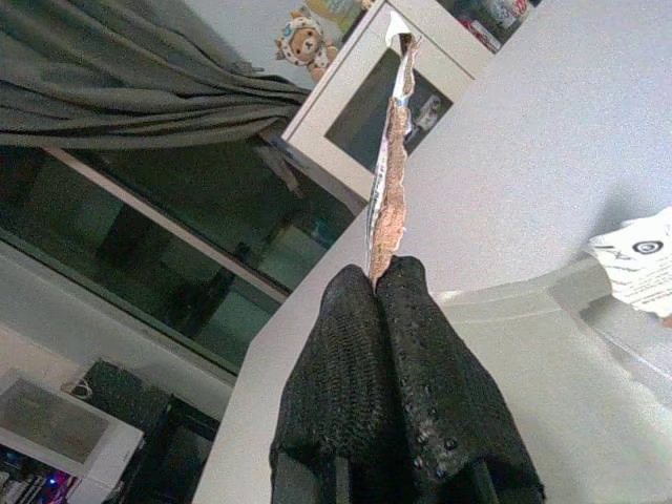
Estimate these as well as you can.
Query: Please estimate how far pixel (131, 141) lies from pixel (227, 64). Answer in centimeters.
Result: It comes to 36.4 centimeters.
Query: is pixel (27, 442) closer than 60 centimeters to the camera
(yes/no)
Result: No.
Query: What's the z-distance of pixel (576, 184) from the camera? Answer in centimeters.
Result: Approximately 24.9 centimeters.
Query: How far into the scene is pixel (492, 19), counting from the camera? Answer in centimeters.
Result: Close to 89.2 centimeters.
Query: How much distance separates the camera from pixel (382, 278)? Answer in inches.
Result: Maybe 3.5 inches.
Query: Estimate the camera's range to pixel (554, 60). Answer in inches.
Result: I'd say 14.9 inches.
